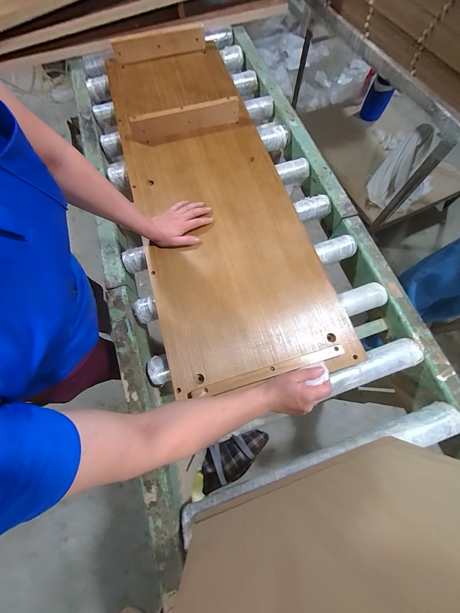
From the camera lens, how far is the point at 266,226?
1.848 ft

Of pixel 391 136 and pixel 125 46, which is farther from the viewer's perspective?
pixel 391 136

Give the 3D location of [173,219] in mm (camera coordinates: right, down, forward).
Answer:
(-136, -210, 537)

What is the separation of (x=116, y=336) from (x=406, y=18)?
4.607 feet

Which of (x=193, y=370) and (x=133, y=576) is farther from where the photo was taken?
(x=133, y=576)

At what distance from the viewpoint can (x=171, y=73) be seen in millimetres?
747

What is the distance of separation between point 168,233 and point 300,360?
0.407 meters

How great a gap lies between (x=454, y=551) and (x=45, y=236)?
1.652 ft

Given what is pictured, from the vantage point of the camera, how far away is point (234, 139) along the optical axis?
651mm

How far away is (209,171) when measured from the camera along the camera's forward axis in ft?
2.052

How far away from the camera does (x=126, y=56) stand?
0.729 meters

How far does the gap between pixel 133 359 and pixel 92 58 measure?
3.633ft

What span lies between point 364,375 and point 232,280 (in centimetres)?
35.6

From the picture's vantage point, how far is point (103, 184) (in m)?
0.394

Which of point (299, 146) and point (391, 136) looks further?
point (391, 136)

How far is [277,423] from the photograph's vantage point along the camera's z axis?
1104 mm

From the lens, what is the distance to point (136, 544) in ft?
3.334

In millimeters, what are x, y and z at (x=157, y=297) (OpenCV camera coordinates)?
(-167, -22, 509)

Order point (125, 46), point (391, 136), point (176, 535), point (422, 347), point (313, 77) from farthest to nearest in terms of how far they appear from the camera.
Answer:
point (313, 77) > point (391, 136) > point (125, 46) > point (422, 347) > point (176, 535)

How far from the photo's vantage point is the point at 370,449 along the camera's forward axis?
41.4 cm

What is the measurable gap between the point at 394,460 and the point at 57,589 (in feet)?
4.897

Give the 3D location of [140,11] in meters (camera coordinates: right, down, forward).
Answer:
(-0.317, -1.045, 0.786)

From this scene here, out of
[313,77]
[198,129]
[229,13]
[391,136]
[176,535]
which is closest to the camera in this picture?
[176,535]
